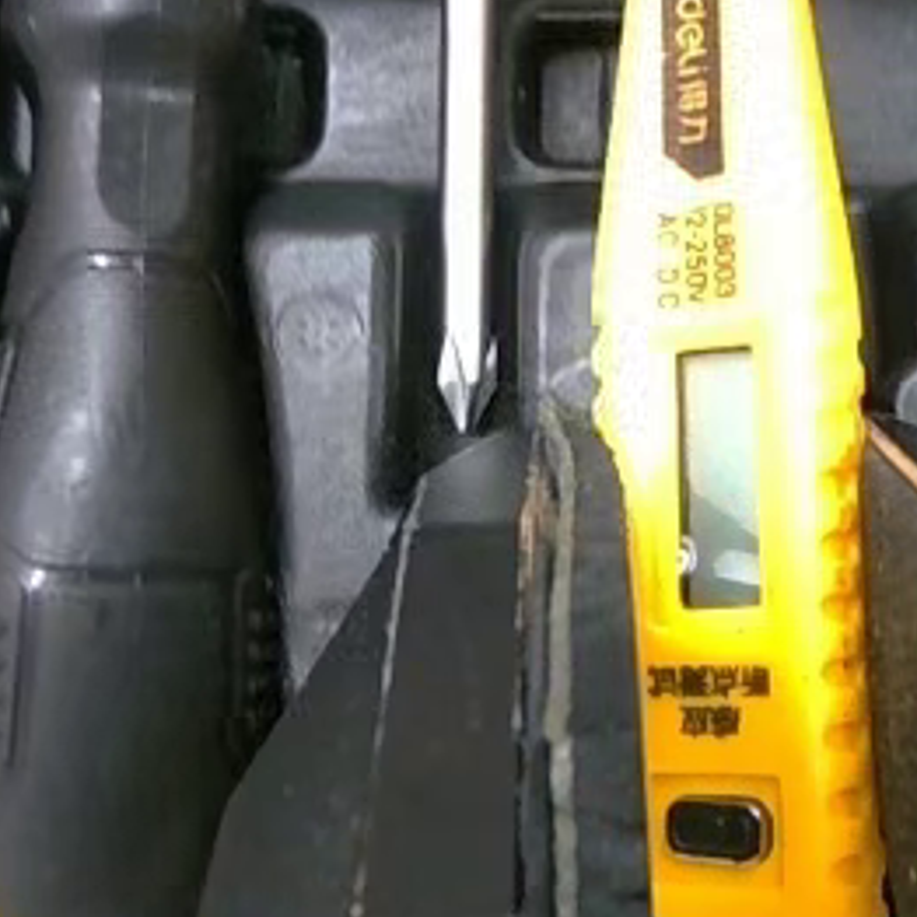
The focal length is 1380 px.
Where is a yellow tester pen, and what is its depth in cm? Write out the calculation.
Position in the image: (719, 295)
Endpoints: (593, 421), (862, 409)
Size in pixels = √((862 - 593)² + (421 - 409)²) = 269 px
Actual size ≈ 1.9 cm
Distance = focal length × actual size / size in pixels = 1380 × 1.9 / 269 = 9.7 cm
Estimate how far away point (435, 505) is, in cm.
8.2
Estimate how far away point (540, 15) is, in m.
0.120
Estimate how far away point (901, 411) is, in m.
0.105
